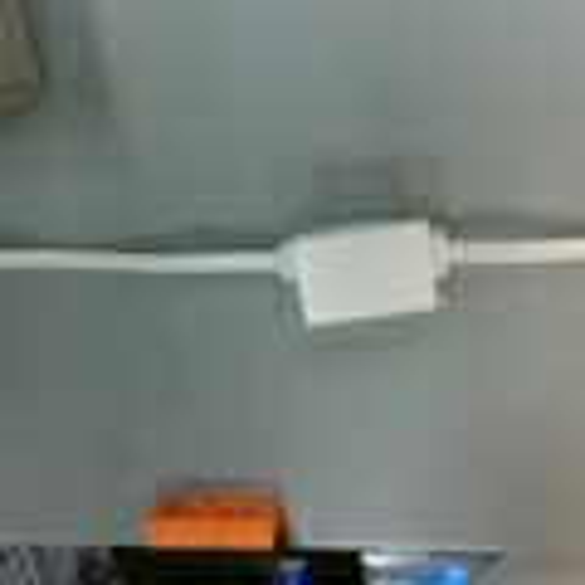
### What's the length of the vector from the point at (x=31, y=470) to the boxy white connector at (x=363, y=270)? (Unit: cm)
Measured point to point, the point at (x=31, y=470) and the boxy white connector at (x=363, y=270) are 19.3 centimetres apart.

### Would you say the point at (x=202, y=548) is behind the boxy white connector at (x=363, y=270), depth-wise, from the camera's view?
yep

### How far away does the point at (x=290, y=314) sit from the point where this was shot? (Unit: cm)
From the viewpoint of this photo, the point at (x=290, y=314) is 27.9 centimetres away.

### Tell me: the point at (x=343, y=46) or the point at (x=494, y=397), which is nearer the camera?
Comparing how far the point at (x=343, y=46) and the point at (x=494, y=397) are from the camera, the nearer is the point at (x=343, y=46).

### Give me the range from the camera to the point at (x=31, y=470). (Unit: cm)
The camera is separated from the point at (x=31, y=470) by 33.5 centimetres.

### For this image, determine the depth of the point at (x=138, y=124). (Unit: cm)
The distance from the camera to the point at (x=138, y=124) comes out to 25.9 centimetres.

